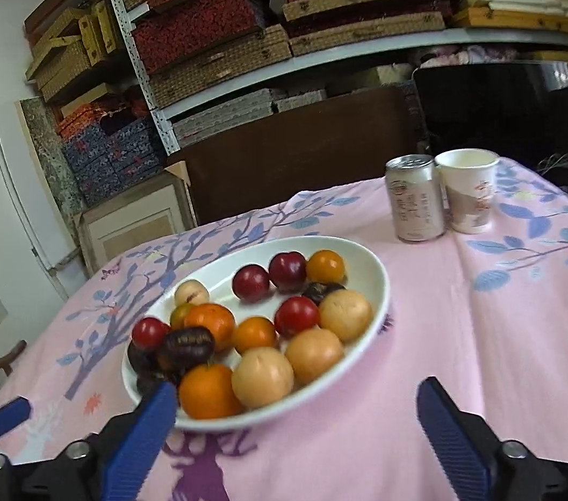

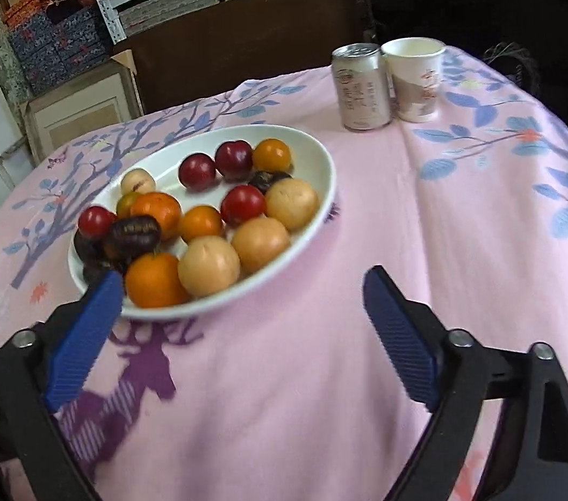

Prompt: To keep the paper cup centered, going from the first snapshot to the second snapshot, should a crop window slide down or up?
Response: up

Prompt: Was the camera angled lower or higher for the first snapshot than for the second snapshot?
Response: higher

